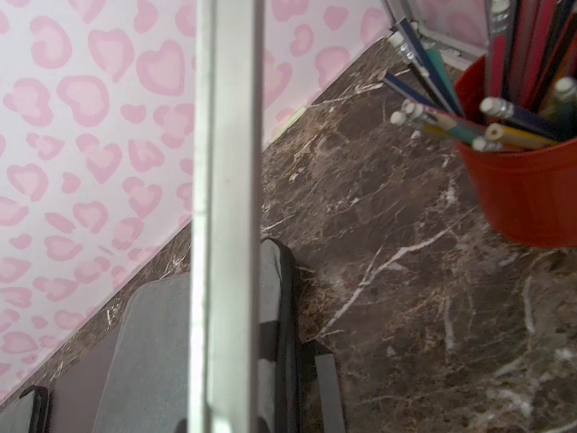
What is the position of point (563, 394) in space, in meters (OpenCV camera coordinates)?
(0.176, 0.110, 0.276)

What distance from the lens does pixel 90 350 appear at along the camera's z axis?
60.2 centimetres

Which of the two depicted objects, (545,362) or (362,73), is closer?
(545,362)

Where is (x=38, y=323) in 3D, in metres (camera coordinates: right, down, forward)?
(-0.523, 0.209, 0.657)

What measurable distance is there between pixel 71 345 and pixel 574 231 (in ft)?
2.483

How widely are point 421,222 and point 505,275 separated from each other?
0.272 ft

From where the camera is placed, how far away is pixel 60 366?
630mm

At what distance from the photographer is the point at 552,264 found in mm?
317

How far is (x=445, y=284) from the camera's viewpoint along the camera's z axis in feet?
1.144

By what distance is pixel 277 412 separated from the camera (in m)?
0.320

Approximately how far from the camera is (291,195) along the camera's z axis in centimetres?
50.8

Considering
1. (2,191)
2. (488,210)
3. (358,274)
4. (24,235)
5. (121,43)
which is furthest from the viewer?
(24,235)

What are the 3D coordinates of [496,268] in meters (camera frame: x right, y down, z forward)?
(0.164, 0.041, 0.335)

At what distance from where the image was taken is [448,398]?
0.995ft

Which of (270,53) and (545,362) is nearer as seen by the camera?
(545,362)

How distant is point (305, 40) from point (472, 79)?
332mm

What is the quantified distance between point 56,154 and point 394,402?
0.536 metres

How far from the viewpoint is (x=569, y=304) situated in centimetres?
29.9

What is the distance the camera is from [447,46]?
21.10 inches

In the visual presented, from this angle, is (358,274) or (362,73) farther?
(362,73)

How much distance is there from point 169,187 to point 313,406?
412mm

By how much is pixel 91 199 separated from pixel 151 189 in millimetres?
105

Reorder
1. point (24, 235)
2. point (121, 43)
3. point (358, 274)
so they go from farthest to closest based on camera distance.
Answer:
1. point (24, 235)
2. point (121, 43)
3. point (358, 274)
